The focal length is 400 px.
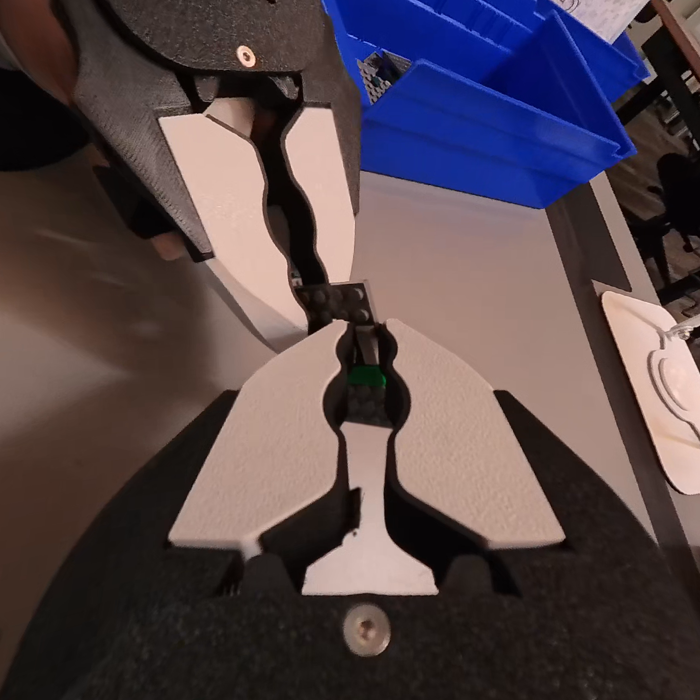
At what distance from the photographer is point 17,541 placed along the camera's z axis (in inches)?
6.16

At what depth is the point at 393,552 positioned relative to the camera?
0.719 ft

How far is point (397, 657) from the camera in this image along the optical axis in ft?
0.154

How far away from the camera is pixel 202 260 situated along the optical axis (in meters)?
0.130

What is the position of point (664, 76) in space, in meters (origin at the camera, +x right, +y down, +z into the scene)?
(1.334, -1.162, 1.615)

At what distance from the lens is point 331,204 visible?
5.98 inches

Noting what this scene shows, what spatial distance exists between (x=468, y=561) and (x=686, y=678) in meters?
0.028

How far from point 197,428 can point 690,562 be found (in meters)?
0.446

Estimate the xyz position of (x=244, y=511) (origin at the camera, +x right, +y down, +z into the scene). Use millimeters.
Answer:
(-18, 27, 68)

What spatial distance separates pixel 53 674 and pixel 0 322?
0.604 feet

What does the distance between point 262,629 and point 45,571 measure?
6.20 inches

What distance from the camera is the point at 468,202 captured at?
39.5 centimetres

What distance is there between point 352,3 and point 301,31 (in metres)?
0.342

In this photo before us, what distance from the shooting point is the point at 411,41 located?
431mm

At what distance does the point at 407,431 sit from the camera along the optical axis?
84 millimetres

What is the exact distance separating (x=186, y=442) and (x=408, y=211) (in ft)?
1.016

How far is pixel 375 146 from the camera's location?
312 mm

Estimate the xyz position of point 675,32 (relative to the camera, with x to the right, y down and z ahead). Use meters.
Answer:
(1.303, -1.270, 1.521)
